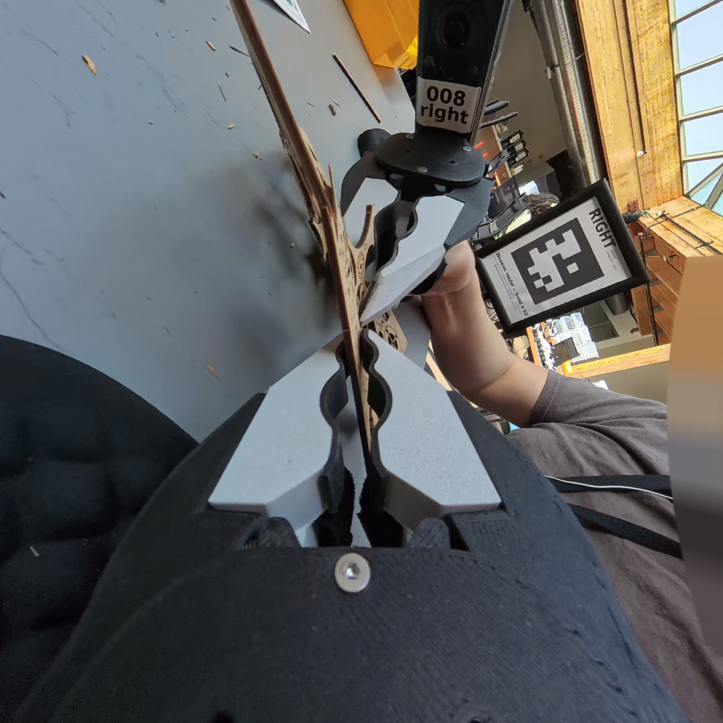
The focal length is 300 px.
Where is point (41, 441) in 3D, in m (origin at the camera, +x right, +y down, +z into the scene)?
(-0.070, 0.018, 0.067)

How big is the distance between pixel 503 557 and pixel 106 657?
6.3 centimetres

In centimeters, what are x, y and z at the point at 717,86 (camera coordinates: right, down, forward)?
(494.7, -381.3, 421.0)

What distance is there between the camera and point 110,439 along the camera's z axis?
7.6 cm

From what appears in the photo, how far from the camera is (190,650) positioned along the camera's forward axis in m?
0.042

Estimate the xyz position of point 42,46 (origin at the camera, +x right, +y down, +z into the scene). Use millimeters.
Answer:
(-110, -109, 105)

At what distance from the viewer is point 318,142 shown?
0.826 ft

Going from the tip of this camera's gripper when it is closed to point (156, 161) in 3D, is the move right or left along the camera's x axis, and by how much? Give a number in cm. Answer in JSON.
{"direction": "left", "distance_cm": 8.6}

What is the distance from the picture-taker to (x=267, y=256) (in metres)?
0.167

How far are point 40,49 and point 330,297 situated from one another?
14.9 cm

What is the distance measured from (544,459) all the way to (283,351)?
0.315 m

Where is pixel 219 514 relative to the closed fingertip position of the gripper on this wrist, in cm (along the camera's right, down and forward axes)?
(-2.9, 4.6, -9.0)

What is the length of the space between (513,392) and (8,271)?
0.448 meters

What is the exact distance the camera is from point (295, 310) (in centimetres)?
17.2

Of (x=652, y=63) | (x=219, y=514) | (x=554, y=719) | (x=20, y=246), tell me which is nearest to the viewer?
(x=554, y=719)

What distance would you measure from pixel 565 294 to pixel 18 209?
0.907m

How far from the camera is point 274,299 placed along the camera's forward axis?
16.2 centimetres

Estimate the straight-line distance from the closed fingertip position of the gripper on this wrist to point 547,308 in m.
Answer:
0.799

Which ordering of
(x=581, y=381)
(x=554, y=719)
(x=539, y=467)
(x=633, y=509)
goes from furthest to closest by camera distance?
1. (x=581, y=381)
2. (x=539, y=467)
3. (x=633, y=509)
4. (x=554, y=719)

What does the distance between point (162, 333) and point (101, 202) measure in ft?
0.161

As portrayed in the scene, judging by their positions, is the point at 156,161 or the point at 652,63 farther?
the point at 652,63

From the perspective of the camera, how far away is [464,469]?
0.071 metres

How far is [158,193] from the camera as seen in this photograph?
0.408 ft

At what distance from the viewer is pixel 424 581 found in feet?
0.161

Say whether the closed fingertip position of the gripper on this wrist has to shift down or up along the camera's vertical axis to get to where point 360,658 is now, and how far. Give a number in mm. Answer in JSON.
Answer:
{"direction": "down", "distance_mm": 55}

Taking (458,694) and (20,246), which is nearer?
(458,694)

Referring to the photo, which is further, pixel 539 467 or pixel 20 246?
pixel 539 467
